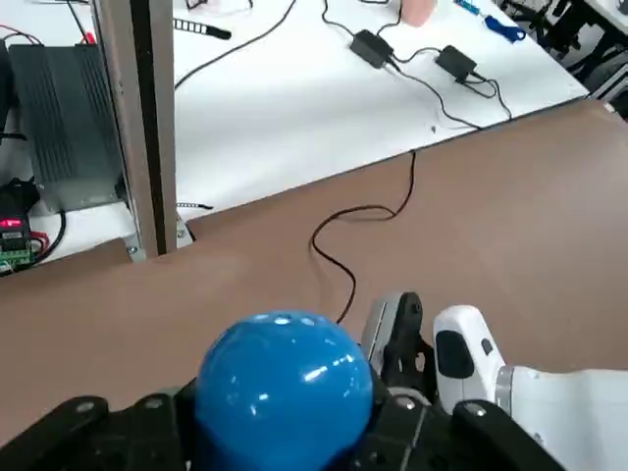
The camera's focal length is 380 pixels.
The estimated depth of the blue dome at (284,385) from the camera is 0.101 meters.
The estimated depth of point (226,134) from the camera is 0.609 meters.
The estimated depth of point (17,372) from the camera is 0.369 meters.
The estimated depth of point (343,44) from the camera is 0.845 meters.
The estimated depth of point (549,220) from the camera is 0.727 meters.
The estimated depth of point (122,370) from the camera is 0.395 meters.
